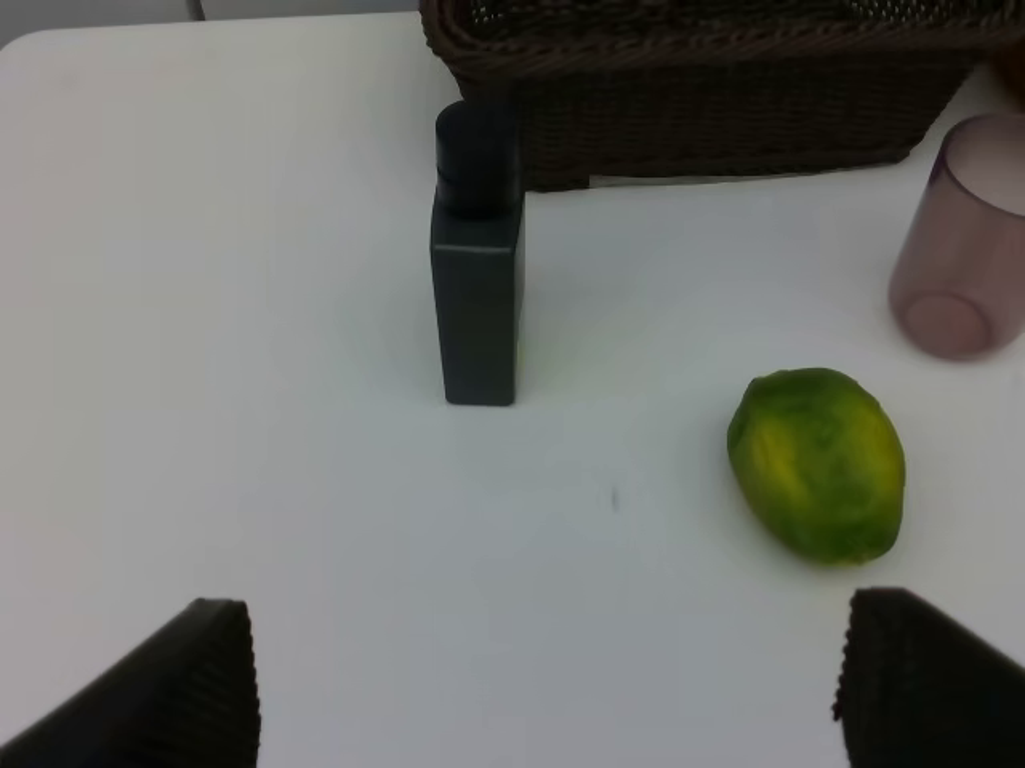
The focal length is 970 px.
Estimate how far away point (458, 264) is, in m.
0.37
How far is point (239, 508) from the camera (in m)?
0.43
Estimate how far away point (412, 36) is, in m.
0.65
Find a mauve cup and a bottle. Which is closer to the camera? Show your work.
Mauve cup: pixel (961, 240), depth ≈ 41.7 cm
Bottle: pixel (476, 264), depth ≈ 36.8 cm
Depths: 36.8 < 41.7
Closer to the camera: bottle
